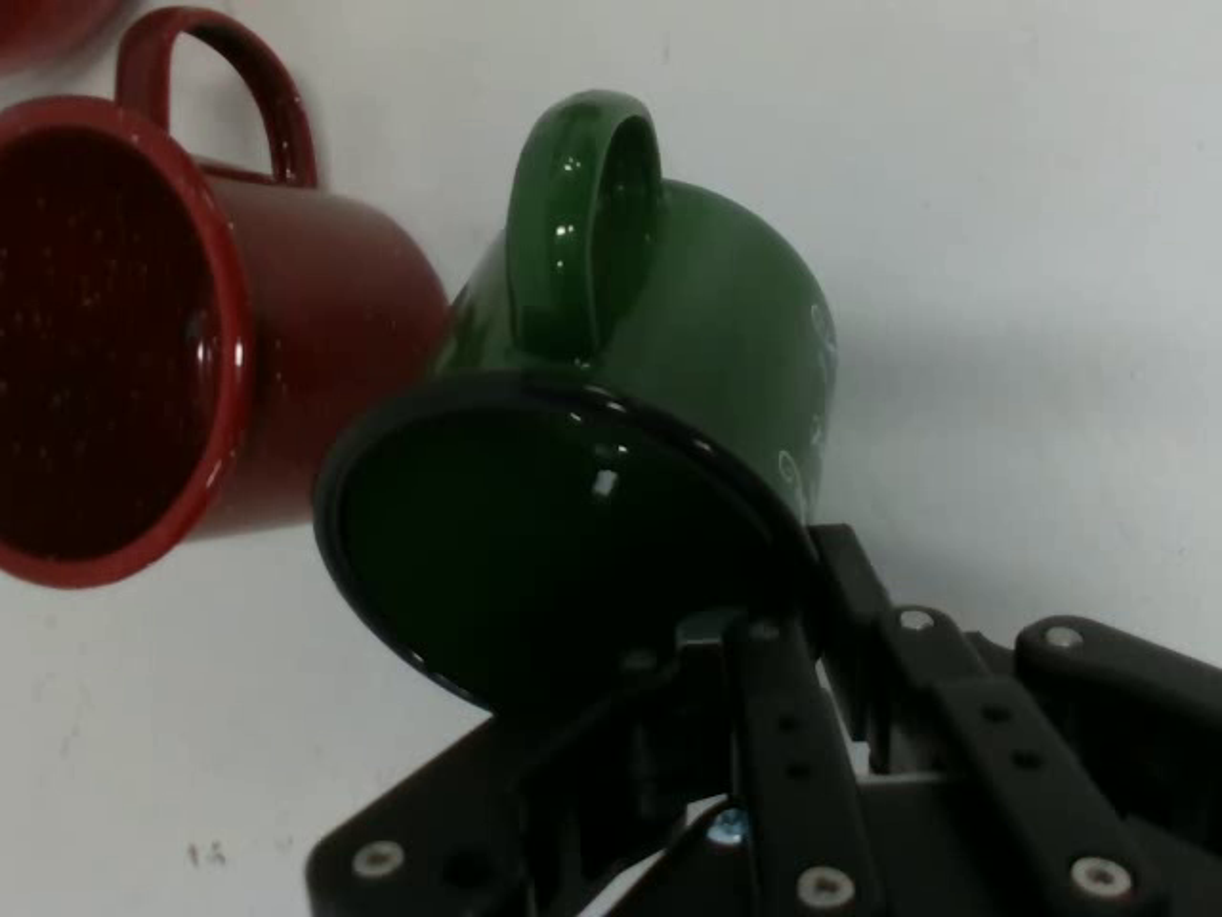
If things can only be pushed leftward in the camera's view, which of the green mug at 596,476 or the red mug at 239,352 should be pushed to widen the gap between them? The red mug.
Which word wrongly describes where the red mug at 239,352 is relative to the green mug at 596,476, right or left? Right.
